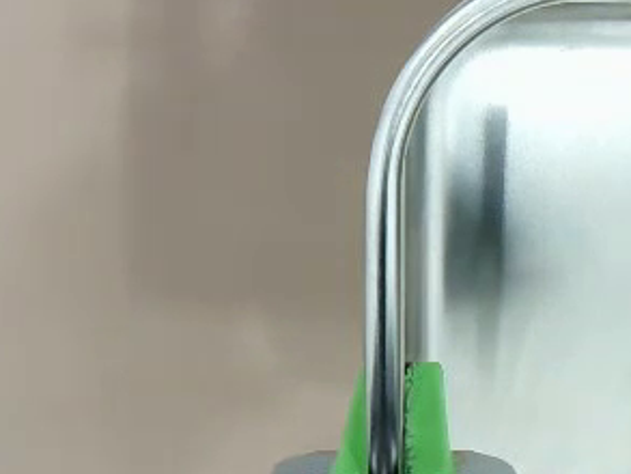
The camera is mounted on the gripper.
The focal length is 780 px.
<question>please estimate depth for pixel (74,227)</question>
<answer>37.7 centimetres.</answer>
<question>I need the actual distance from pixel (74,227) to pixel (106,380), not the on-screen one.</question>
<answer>8.2 centimetres.</answer>
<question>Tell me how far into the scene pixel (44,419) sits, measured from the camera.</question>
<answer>40.3 centimetres.</answer>
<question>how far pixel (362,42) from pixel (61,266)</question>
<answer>18.6 centimetres.</answer>
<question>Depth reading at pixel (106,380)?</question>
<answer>39.6 centimetres.</answer>
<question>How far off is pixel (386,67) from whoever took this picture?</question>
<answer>35.3 centimetres.</answer>
